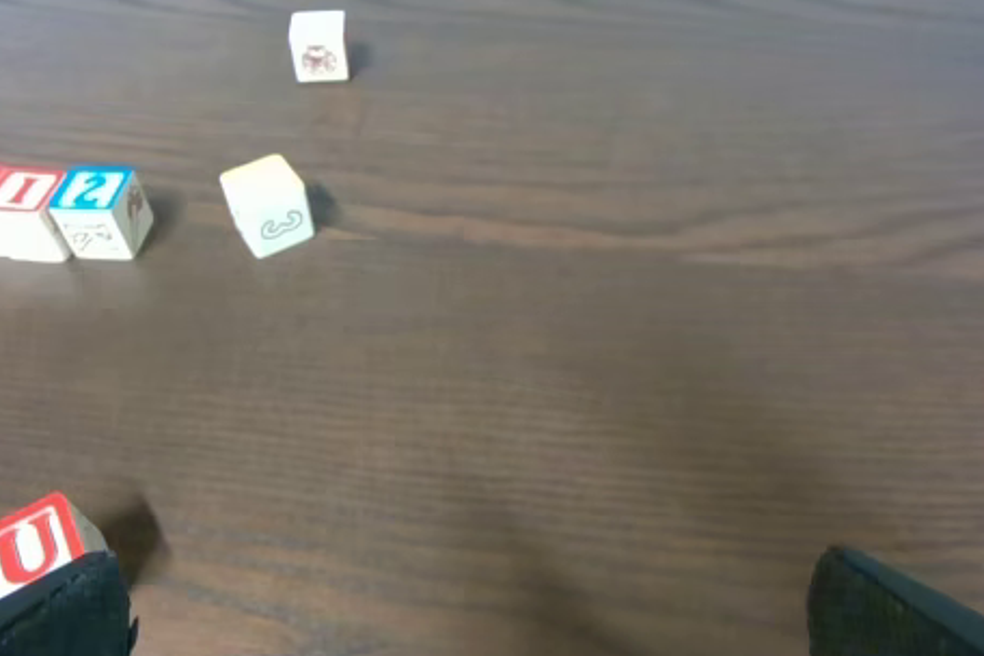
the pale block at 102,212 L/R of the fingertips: left
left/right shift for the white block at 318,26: 83mm to the left
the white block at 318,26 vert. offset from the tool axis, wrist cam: 73mm up
